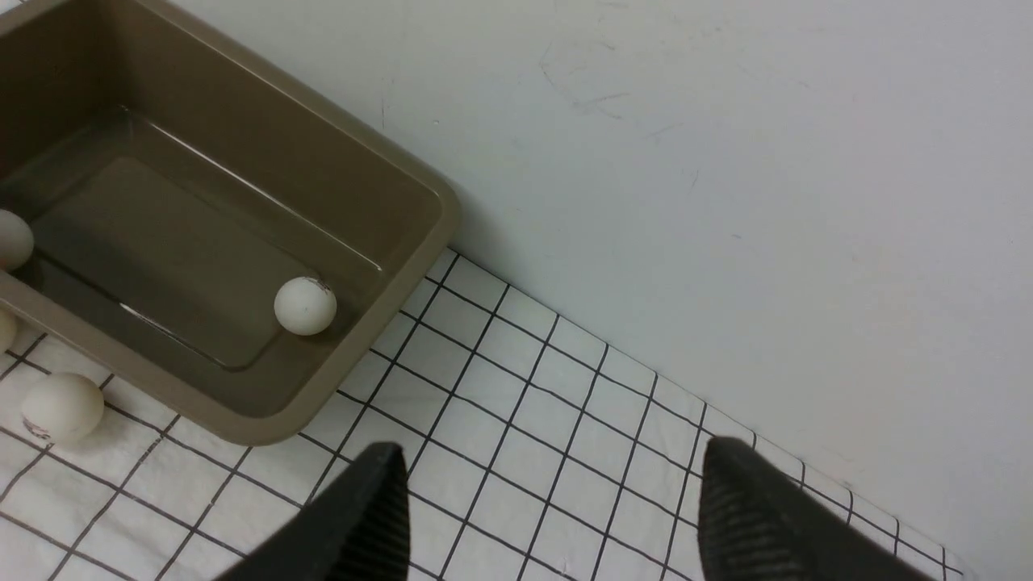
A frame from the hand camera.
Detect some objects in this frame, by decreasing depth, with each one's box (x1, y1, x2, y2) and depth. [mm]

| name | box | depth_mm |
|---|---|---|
| brown plastic bin | [0, 0, 459, 445] | 539 |
| white ball | [274, 277, 337, 336] | 483 |
| white ball | [0, 210, 34, 271] | 447 |
| white ball | [0, 308, 18, 353] | 433 |
| white ball | [21, 373, 104, 444] | 411 |

